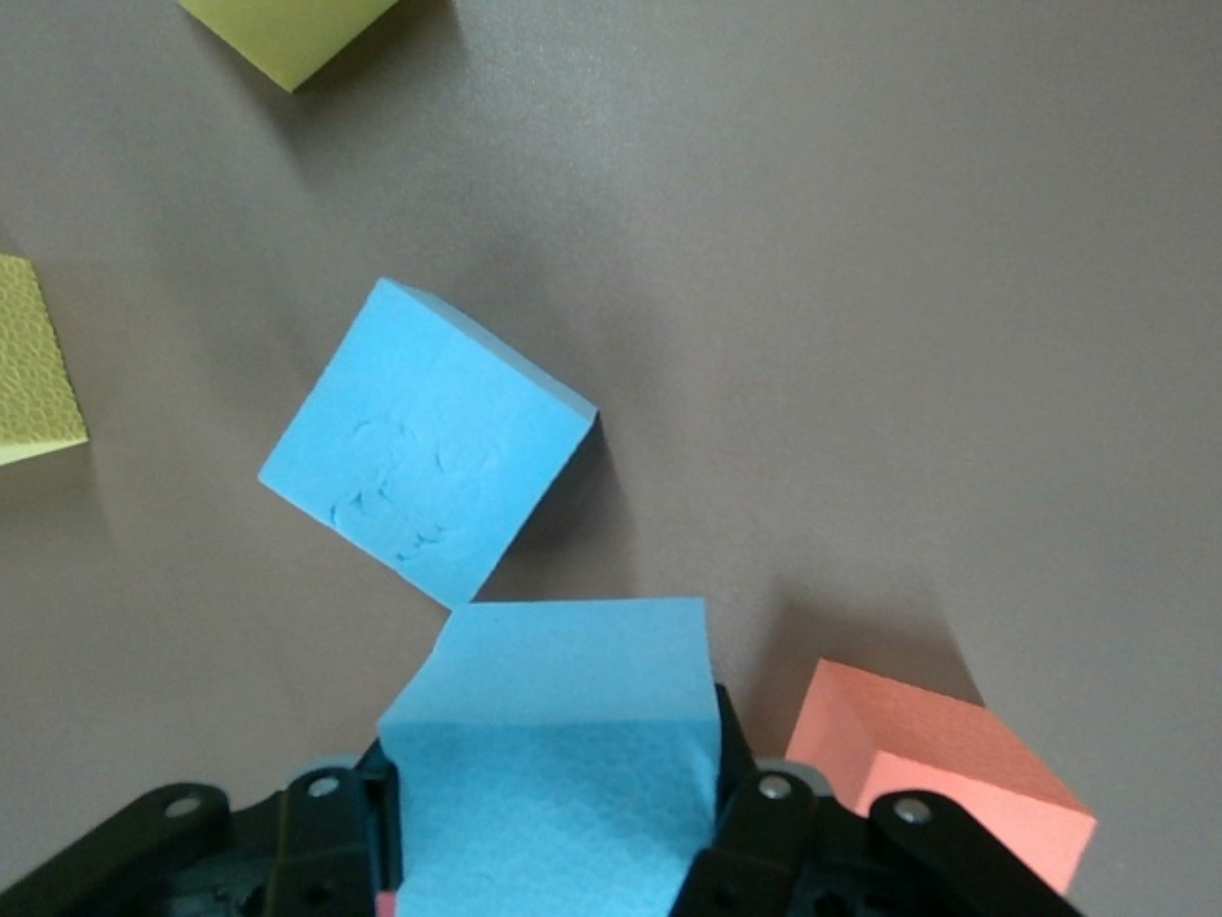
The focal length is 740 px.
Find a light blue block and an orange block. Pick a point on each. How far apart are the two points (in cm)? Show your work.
Light blue block: pixel (554, 755), depth ≈ 12.0 cm
Orange block: pixel (946, 767), depth ≈ 19.1 cm
Difference in the image plane ≈ 10.1 cm
Depth difference = 19.1 − 12.0 = 7.1 cm
Total distance = √(difference in the image plane² + depth difference²) = √(10.1² + 7.1²) = 12.3 cm
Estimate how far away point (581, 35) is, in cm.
22.3
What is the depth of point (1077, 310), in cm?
23.0
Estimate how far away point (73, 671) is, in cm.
25.2
